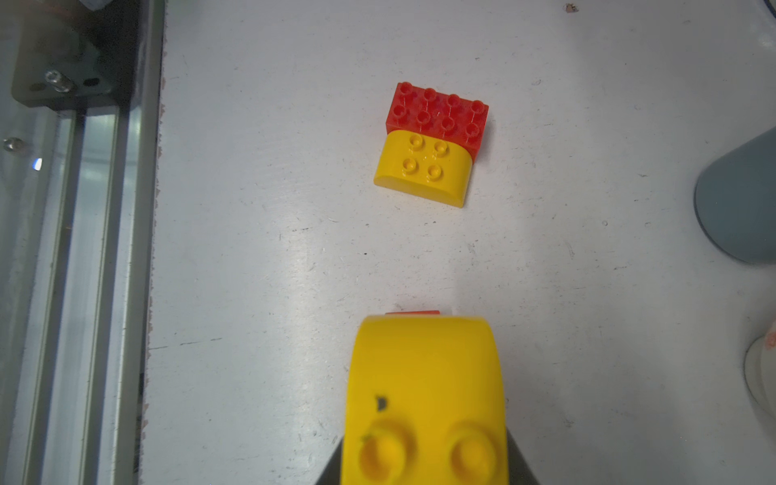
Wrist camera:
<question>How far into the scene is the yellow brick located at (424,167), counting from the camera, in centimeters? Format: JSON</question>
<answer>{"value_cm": 17.2}</answer>
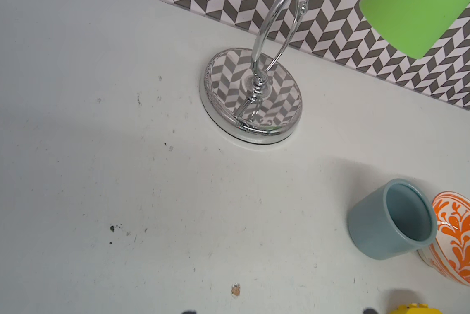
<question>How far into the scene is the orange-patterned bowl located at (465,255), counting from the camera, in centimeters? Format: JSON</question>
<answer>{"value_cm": 38.5}</answer>
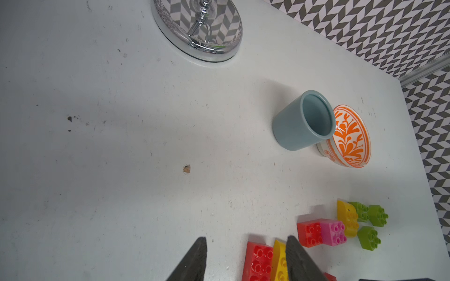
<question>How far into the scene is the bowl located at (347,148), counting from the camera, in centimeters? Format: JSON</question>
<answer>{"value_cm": 33.8}</answer>
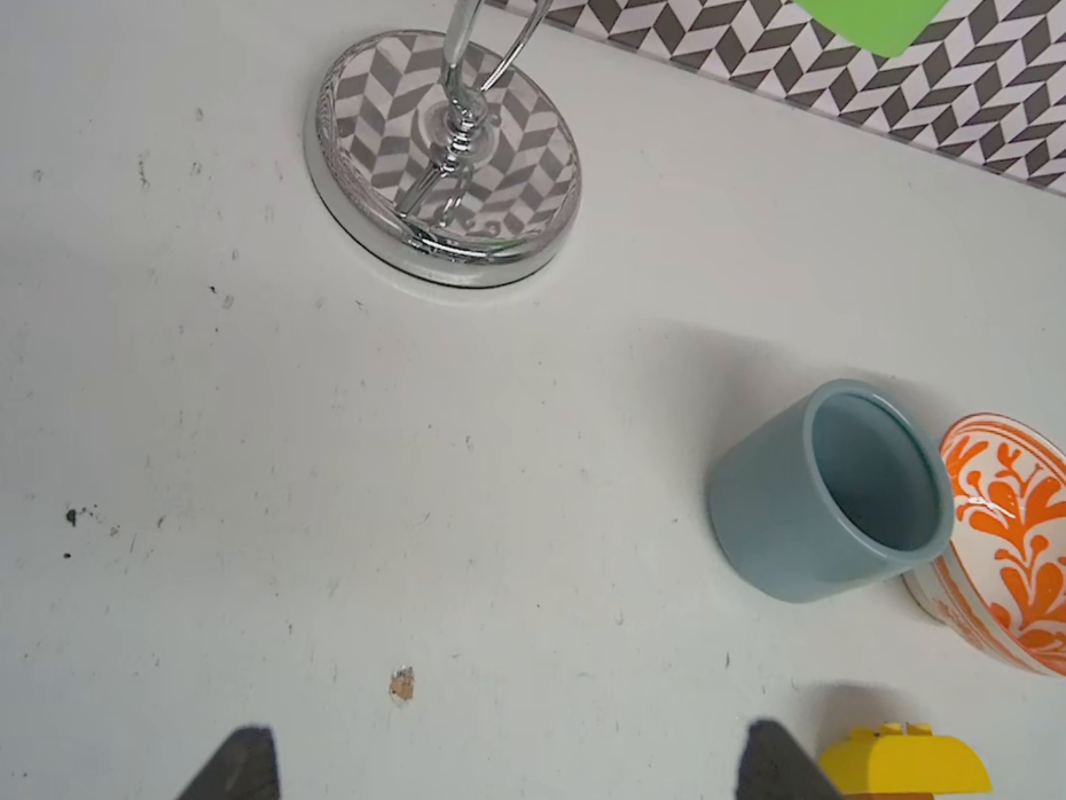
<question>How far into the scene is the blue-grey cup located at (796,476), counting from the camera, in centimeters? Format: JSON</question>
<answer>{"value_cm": 31.2}</answer>
